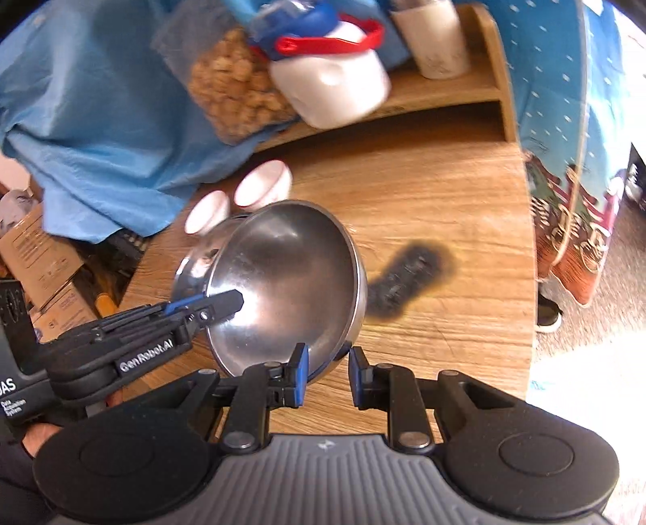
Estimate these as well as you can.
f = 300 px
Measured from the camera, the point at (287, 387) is 4 inches away.
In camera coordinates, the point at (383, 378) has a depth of 4 inches.
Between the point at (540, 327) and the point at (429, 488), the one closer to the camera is the point at (429, 488).
